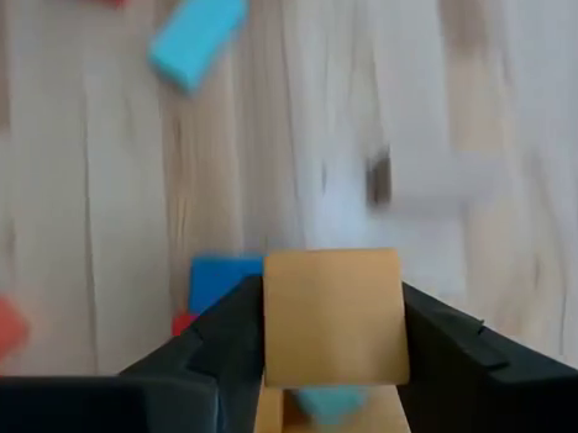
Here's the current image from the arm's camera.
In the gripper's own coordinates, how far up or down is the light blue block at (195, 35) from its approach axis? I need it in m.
Up 0.077 m.
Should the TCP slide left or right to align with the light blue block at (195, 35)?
Left.
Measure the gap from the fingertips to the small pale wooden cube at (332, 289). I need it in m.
About 0.023 m.
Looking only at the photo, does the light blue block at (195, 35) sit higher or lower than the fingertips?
Higher.
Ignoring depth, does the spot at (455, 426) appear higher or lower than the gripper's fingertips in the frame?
Lower.
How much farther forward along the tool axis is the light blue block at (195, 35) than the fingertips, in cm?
About 15.2 cm.
